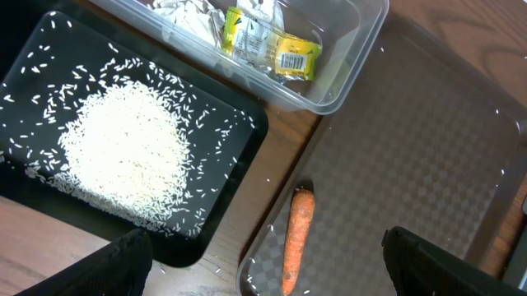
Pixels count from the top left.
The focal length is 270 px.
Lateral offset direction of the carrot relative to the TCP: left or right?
right
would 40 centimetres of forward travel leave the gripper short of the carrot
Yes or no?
No.
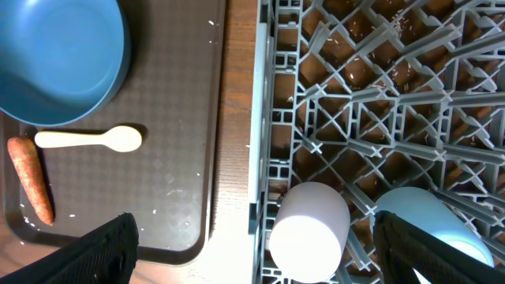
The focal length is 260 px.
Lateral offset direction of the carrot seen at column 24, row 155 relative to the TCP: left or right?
left
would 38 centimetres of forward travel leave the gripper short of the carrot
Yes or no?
No.
